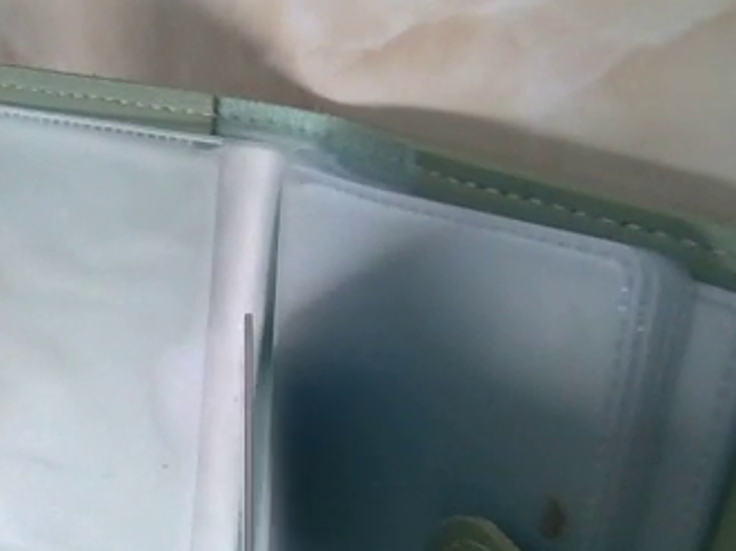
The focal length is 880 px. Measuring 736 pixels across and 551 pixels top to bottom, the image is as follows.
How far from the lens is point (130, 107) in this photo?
14.0 cm

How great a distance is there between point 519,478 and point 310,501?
38 millimetres

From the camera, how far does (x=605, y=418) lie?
0.096 meters

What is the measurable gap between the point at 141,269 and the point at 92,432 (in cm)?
3.4

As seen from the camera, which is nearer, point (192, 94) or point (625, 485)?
point (625, 485)

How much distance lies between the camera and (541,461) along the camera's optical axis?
0.101m

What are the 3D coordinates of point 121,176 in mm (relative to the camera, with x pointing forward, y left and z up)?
(143, 41, 16)

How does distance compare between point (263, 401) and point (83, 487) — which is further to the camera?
point (83, 487)

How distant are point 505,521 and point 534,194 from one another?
38mm

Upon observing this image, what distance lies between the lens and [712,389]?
0.090m

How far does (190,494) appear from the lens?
149mm

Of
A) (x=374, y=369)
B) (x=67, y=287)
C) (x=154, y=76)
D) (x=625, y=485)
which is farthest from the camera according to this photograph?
(x=154, y=76)

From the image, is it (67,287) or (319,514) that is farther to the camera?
(67,287)

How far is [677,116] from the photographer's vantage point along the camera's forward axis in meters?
0.096

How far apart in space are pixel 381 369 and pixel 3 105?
0.083 m

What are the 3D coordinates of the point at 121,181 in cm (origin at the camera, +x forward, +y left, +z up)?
(14.3, 4.1, 1.6)

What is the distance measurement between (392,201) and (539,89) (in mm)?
22

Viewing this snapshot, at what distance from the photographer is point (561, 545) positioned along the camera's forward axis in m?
0.100

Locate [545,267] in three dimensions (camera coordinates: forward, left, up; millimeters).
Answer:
(100, -19, 1)

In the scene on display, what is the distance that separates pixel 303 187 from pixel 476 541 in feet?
0.178

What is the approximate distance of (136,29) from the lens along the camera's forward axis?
17.6cm

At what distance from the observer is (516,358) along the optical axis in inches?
4.05

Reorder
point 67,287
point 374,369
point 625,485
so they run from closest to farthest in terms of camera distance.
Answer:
point 625,485 < point 374,369 < point 67,287
